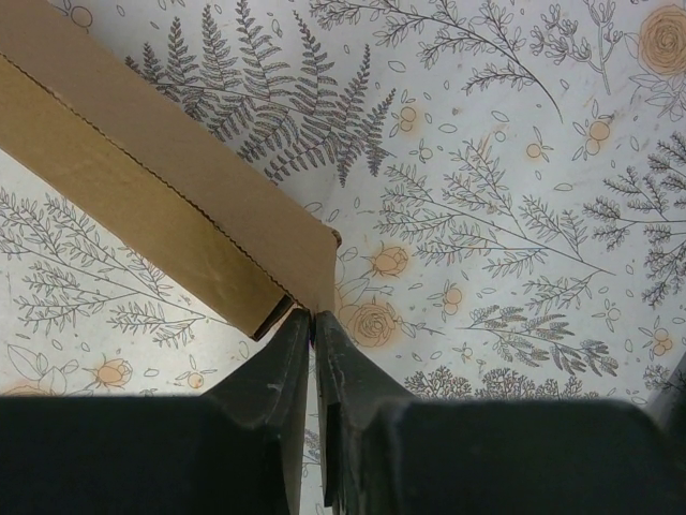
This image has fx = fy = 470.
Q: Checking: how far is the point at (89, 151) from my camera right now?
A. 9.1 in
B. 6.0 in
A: B
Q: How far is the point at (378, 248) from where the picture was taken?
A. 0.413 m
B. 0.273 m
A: B
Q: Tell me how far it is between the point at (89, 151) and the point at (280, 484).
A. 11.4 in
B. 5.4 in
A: B
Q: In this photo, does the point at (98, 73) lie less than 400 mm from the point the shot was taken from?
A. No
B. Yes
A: B
